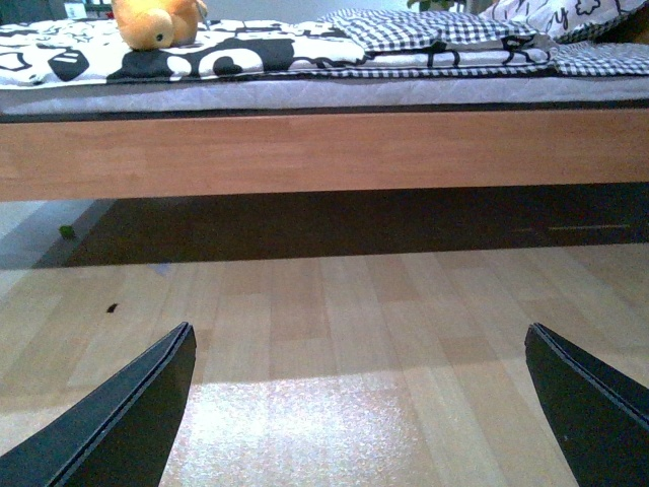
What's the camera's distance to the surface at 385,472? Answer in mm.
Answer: 598
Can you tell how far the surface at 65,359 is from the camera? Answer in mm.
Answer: 781
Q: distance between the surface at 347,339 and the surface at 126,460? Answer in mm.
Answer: 795
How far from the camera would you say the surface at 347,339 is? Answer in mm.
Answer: 849
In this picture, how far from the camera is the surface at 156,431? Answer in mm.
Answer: 83
